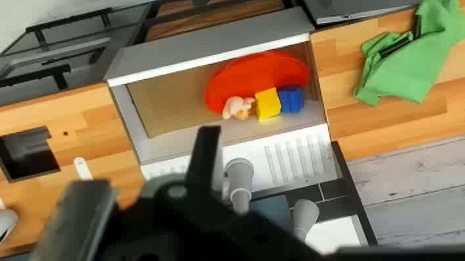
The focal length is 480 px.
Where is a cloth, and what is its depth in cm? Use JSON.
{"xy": [410, 63], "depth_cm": 72.7}
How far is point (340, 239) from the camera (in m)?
0.775
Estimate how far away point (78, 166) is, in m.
0.823
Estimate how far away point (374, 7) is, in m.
0.781
